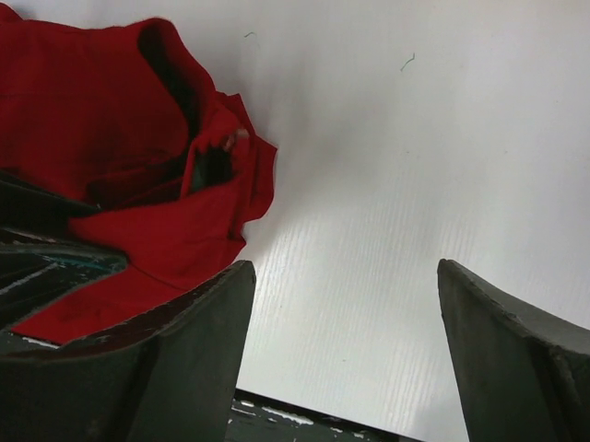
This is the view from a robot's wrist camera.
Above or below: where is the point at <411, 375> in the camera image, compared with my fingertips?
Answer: The point at <411, 375> appears below the fingertips in the camera image.
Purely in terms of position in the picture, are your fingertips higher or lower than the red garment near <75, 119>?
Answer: In the picture, the fingertips appear lower than the red garment near <75, 119>.
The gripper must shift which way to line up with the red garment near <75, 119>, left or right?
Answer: Looks like left.
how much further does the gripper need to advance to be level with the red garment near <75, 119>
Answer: About 180 millimetres, forward only.
